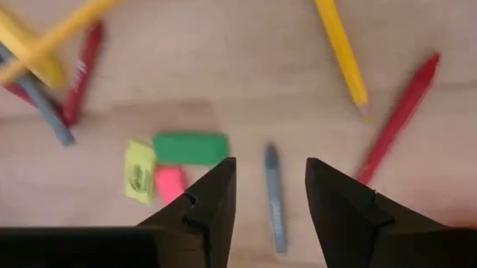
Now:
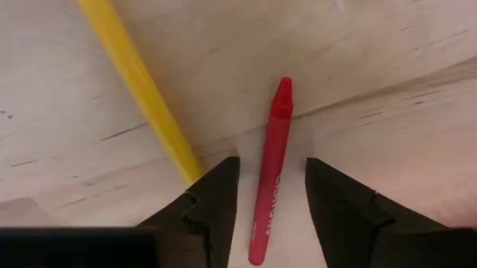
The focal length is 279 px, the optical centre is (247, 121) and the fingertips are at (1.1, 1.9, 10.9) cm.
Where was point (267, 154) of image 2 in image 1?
[397, 111]
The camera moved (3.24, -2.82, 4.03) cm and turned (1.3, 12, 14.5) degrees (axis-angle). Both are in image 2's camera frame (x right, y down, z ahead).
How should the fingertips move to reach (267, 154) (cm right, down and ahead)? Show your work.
Same point in image 1: (397, 111)
Lens distortion: small
Corrected for the turn = (397, 111) rotated by (-1.3, -12, -14.5) degrees = (323, 91)
Disparity in y = 91 - 154 = -63 px
Pixels from centre = 91 - 121 = -30 px
Depth = (focal length × move down - pixels from centre × move ahead) / disparity = (279 × (-2.82) - (-30) × 4.03) / (-63) = (-786.78 - (-120.9)) / (-63) = -665.88 / (-63) = 10.6 cm
Right of the camera = (x - centre x) × depth / focal length = (267 - 247) × 10.6 / 279 = 0.8 cm
Down from the camera = (y - centre y) × depth / focal length = (154 - 121) × 10.6 / 279 = 1.3 cm
Offset = (right, down, depth) - fingertips = (0.8, 1.3, 10.6) - (1.1, 1.9, 10.9) = (-0.3, -0.6, -0.3) cm
If I closed now, would that point be between the fingertips? yes
